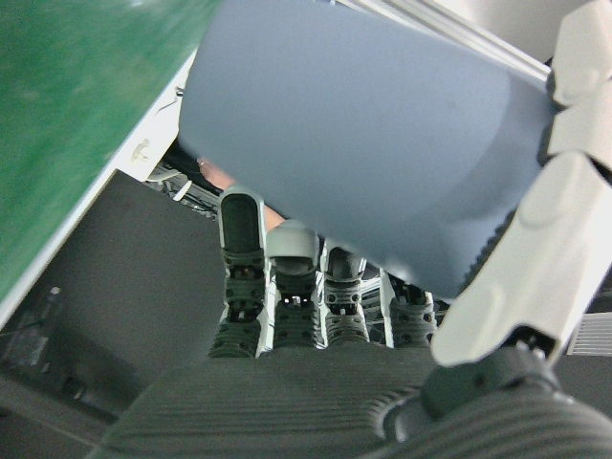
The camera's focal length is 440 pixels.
When you look at this picture and think about how far things are from the camera, which would you say is nearer, the spot at pixel x=339, y=42 or the spot at pixel x=124, y=320? Answer: The spot at pixel x=339, y=42 is nearer.
How much distance separates the camera from the blue cup near x=373, y=142, in centimeters? (Use "N/A" if it's out of view.) Answer: I'd estimate 9.8 cm.
